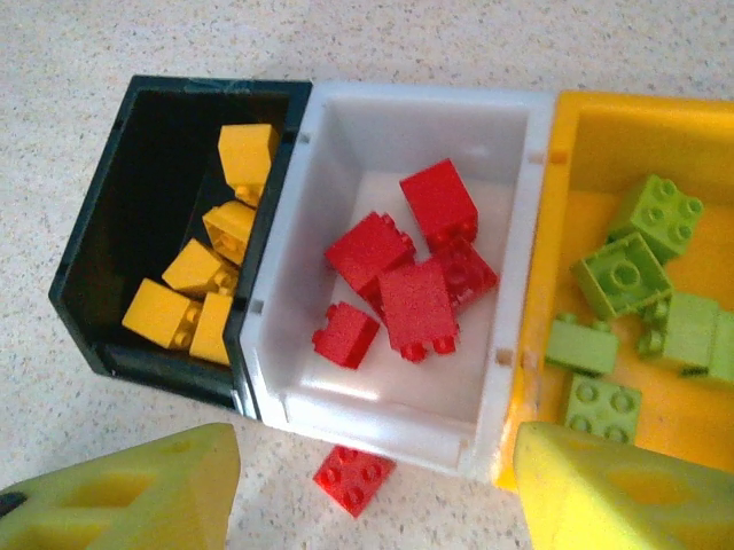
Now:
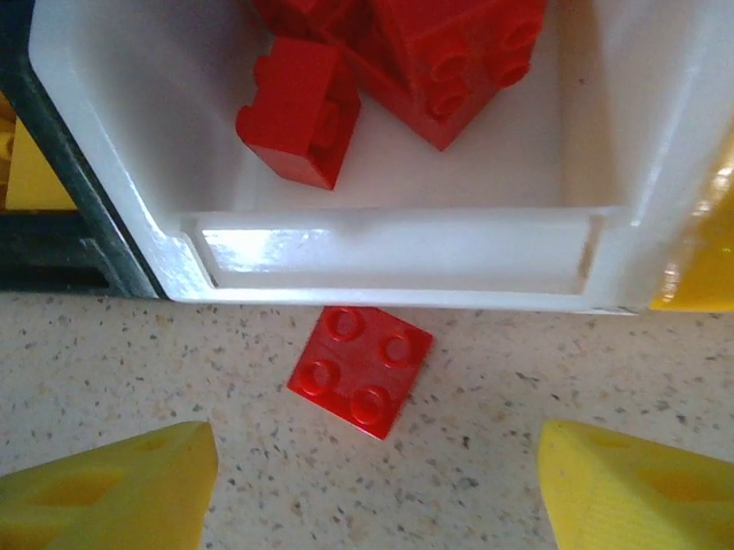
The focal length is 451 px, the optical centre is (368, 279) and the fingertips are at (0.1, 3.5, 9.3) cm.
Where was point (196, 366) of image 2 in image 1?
[264, 450]
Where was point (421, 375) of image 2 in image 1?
[384, 486]
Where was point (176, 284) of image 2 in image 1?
[268, 418]
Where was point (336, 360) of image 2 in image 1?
[339, 469]
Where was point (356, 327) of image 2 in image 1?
[352, 456]
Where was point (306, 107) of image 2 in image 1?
[348, 339]
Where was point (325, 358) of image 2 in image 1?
[334, 467]
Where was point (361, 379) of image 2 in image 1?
[350, 482]
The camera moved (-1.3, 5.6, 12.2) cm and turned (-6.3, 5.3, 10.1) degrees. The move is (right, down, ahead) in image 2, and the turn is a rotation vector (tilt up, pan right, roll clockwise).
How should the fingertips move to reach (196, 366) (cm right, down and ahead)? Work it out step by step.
Same point in image 1: (264, 450)
Lens distortion: small
With the camera's turn undone = (264, 450) rotated by (6.3, -5.3, -10.1) degrees = (251, 417)
Parallax in x = 251 - 196 = 55 px
Pixels from centre = 251 - 368 = -117 px
Depth = (focal length * move right - pixels from centre * move ahead) / parallax = (451 * (-1.3) - (-117) * 12.2) / 55 = (-586.3 - (-1427.4)) / 55 = 841.1 / 55 = 15.3 cm
Right of the camera = (x - centre x) * depth / focal length = (196 - 368) * 15.3 / 451 = -5.8 cm
Down from the camera = (y - centre y) * depth / focal length = (366 - 279) * 15.3 / 451 = 3.0 cm
Offset = (right, down, depth) - fingertips = (-5.8, 3.0, 15.3) - (0.1, 3.5, 9.3) = (-5.9, -0.5, 6.0) cm
Is that point where the fingertips would close? no
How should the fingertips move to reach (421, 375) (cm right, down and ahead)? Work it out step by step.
Same point in image 1: (384, 486)
Lens distortion: too large to triangulate
Estimated depth: about 13.8 cm
Right of the camera = (x - centre x) * depth / focal length = (421 - 368) * 13.8 / 451 = 1.6 cm
Down from the camera = (y - centre y) * depth / focal length = (375 - 279) * 13.8 / 451 = 2.9 cm
Offset = (right, down, depth) - fingertips = (1.6, 2.9, 13.8) - (0.1, 3.5, 9.3) = (1.5, -0.6, 4.5) cm
Is that point where the fingertips would close? no
